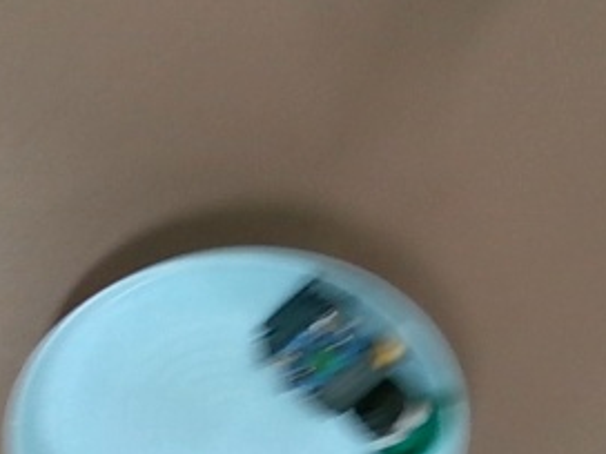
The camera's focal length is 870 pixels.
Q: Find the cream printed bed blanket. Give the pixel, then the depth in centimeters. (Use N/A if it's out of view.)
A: N/A
